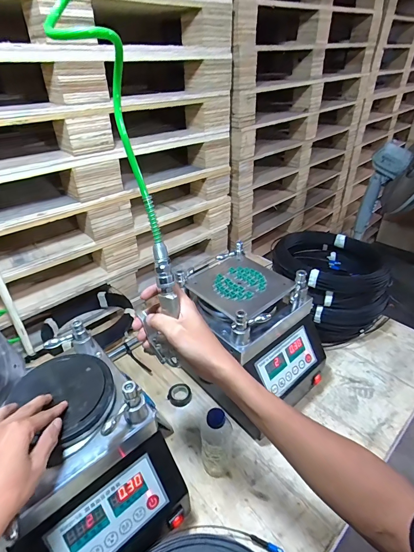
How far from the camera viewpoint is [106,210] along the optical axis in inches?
37.16

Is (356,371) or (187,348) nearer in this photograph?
(187,348)

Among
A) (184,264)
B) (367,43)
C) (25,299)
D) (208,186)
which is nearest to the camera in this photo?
(25,299)

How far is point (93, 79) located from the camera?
0.778 meters

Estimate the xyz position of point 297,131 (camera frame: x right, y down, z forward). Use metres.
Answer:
(0.417, -0.664, 1.467)

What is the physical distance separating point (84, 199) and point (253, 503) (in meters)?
0.815

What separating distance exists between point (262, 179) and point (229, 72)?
0.454m

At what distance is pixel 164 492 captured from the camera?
0.481 metres

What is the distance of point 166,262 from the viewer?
1.309ft

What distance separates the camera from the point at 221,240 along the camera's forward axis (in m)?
1.359

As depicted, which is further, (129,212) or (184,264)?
(184,264)

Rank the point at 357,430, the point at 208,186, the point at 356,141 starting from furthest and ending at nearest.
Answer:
the point at 356,141, the point at 208,186, the point at 357,430

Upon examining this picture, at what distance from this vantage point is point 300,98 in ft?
4.568

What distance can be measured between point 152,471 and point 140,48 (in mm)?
985

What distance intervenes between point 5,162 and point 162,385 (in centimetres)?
66.2

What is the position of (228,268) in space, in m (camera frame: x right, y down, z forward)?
(0.048, -0.016, 0.709)

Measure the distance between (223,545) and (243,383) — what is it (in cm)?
29.3

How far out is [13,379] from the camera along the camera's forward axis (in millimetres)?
512

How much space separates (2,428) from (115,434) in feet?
0.467

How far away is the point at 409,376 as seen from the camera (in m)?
0.791

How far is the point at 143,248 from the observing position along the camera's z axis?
3.863 ft

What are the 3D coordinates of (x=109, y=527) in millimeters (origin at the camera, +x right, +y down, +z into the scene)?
(-134, 346, 441)

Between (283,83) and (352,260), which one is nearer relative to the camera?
(352,260)
